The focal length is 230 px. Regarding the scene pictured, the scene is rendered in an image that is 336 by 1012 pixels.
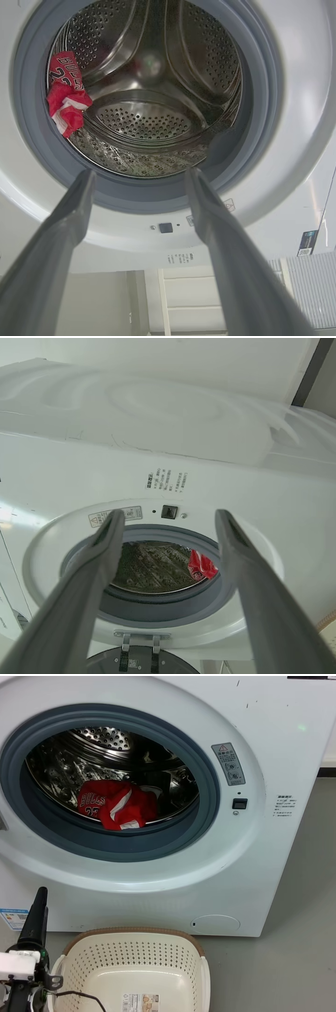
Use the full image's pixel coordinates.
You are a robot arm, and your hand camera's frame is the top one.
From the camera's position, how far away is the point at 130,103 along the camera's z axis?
27.38 inches

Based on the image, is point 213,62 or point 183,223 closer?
point 183,223

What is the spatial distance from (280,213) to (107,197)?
27.8 centimetres

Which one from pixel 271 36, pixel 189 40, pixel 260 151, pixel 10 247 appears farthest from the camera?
pixel 189 40

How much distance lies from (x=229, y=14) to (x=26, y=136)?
1.000 ft

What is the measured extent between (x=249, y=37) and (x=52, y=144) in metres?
0.305

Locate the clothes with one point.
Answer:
(66, 100)

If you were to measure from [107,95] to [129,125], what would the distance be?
117 millimetres

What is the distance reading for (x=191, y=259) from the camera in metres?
0.442

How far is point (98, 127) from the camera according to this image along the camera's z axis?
0.728 meters

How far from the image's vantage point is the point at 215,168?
1.267 ft

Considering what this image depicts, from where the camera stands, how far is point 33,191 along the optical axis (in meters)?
0.374

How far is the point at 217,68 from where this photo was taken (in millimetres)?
623

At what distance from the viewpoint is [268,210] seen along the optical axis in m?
0.379

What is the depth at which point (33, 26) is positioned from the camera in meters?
0.241

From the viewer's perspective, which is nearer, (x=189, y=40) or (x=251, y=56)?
(x=251, y=56)

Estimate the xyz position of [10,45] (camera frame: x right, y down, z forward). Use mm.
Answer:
(-190, -149, 252)

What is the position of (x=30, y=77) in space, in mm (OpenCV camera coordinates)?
(-176, -116, 275)
